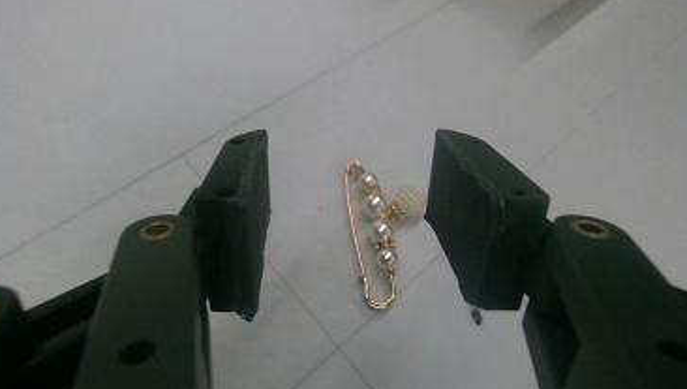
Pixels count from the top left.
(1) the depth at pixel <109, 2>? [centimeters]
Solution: 18.9 cm
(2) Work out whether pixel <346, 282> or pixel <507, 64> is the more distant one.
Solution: Pixel <507, 64>
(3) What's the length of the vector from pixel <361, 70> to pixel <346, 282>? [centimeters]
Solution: 10.0 cm
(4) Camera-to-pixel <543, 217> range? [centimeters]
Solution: 8.2 cm
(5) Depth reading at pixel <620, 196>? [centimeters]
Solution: 17.4 cm
